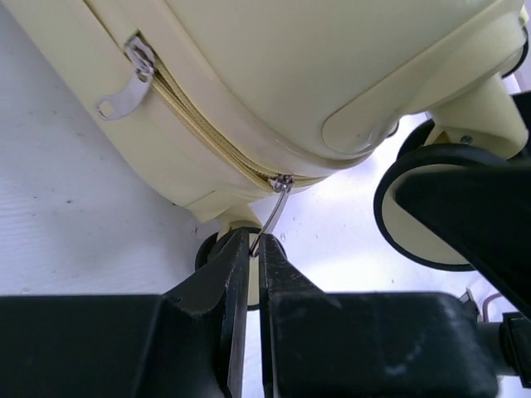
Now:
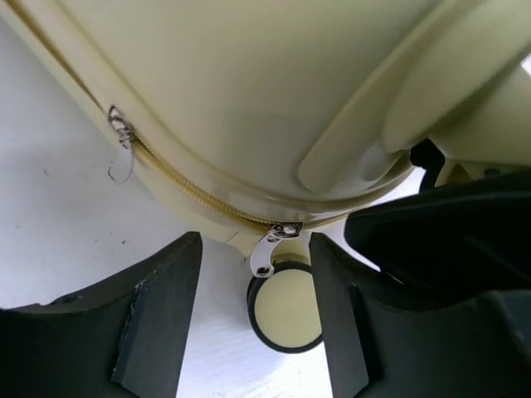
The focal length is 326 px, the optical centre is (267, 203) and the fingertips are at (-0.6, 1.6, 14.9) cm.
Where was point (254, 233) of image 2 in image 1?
[250, 187]
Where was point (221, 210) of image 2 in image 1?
[231, 157]
